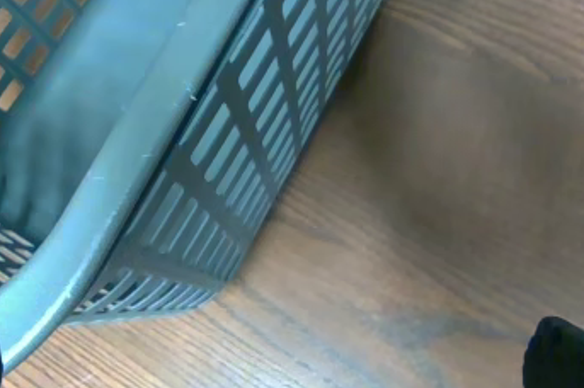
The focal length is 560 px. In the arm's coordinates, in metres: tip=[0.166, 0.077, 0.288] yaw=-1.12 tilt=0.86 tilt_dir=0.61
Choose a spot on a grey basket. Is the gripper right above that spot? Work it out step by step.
Grey basket: at (36, 29)
Spot straight below the gripper: (336, 372)
Offset right in the picture ≈ -0.225 m
Offset up in the picture ≈ 0.252 m
Picture right, in the arm's axes = (cos(yaw), sin(yaw)) = (cos(-1.12), sin(-1.12)) = (0.436, -0.900)
Picture up, in the arm's axes = (-sin(yaw), cos(yaw)) = (0.900, 0.436)
Move = offset right * picture right + offset up * picture up = -0.225 * (0.436, -0.900) + 0.252 * (0.900, 0.436) = (0.129, 0.312) m
New position = tip + move = (0.166, 0.077) + (0.129, 0.312) = (0.295, 0.389) m
Distance to move = sqrt(0.129^2 + 0.312^2) = 0.338 m
Lined up (within 0.02 m)? 0.338 >= 0.02, so no
